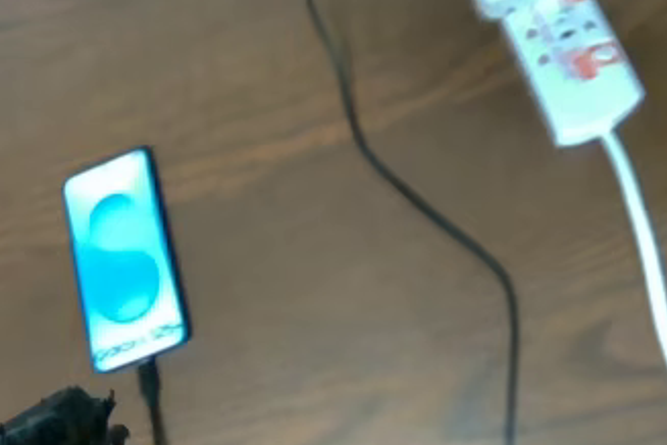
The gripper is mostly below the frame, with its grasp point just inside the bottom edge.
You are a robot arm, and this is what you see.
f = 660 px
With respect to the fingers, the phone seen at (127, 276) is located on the left.
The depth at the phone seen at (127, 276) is 48.7 centimetres.
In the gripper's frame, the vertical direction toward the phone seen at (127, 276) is down.
